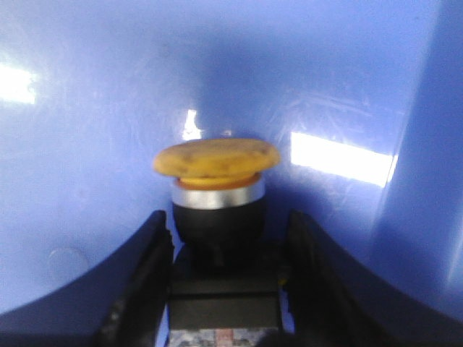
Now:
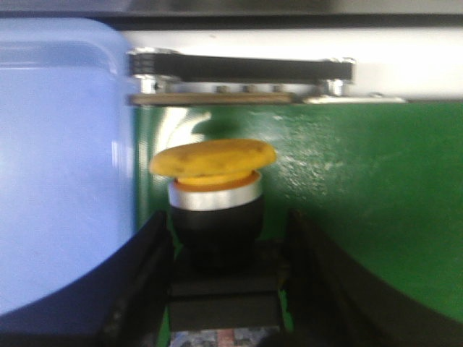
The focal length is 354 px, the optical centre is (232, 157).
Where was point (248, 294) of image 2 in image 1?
moved
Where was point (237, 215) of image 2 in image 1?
moved
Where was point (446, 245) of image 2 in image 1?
out of view
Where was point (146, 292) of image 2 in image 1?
on the gripper
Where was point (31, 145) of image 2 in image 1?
out of view
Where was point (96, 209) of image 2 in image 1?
[353, 116]
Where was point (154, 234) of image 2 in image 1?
on the gripper
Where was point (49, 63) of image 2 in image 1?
out of view
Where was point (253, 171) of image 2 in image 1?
moved
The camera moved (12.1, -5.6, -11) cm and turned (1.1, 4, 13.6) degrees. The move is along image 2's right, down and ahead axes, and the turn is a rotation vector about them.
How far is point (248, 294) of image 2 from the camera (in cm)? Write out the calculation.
Same point in image 1: it moved, so can't triangulate
Depth by eye ≈ 10.6 cm
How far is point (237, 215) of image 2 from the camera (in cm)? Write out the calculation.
Same point in image 1: it moved, so can't triangulate
Depth by eye ≈ 10.7 cm
